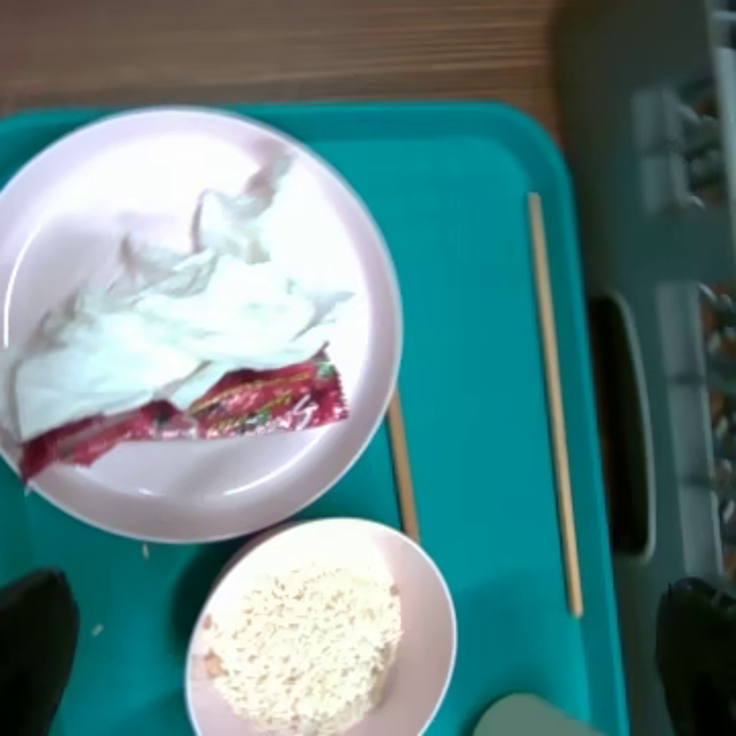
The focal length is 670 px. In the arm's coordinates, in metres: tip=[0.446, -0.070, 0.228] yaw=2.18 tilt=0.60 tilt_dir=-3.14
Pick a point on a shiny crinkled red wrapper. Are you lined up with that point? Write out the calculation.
Shiny crinkled red wrapper: at (289, 399)
Going straight down, the gripper lands at: (192, 453)
Gap right in the image ≈ 0.040 m
Gap up in the image ≈ 0.026 m
Image right, in the arm's axes = (cos(yaw), sin(yaw)) = (cos(2.18), sin(2.18)) = (-0.572, 0.820)
Image up, in the arm's axes = (-sin(yaw), cos(yaw)) = (-0.820, -0.572)
Move = gap right × image right + gap up × image up = 0.040 × (-0.572, 0.820) + 0.026 × (-0.820, -0.572) = (-0.044, 0.018) m
Goal = tip + move = (0.446, -0.070) + (-0.044, 0.018) = (0.402, -0.052) m
Length of the move = √((-0.044)² + 0.018²) = 0.048 m
Lined up (within 0.02 m)? 0.048 ≥ 0.02, so no
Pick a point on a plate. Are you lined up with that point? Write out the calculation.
Plate: at (119, 176)
Going straight down, the gripper lands at: (192, 453)
Gap right in the image ≈ -0.034 m
Gap up in the image ≈ 0.120 m
Image right, in the arm's axes = (cos(yaw), sin(yaw)) = (cos(2.18), sin(2.18)) = (-0.572, 0.820)
Image up, in the arm's axes = (-sin(yaw), cos(yaw)) = (-0.820, -0.572)
Move = gap right × image right + gap up × image up = -0.034 × (-0.572, 0.820) + 0.120 × (-0.820, -0.572) = (-0.079, -0.097) m
Goal = tip + move = (0.446, -0.070) + (-0.079, -0.097) = (0.367, -0.167) m
Length of the move = √((-0.079)² + (-0.097)²) = 0.125 m
Lined up (within 0.02 m)? 0.125 ≥ 0.02, so no
